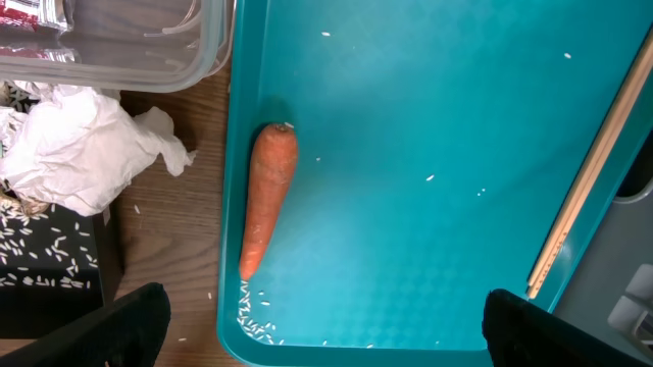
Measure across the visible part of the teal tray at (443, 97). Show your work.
Actual size ~ 27.4 cm
Edge pixels: (224, 182), (571, 182)
Size in the image = 571 - 224 = 347 px
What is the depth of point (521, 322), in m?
0.078
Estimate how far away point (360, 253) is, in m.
0.276
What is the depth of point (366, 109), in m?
0.229
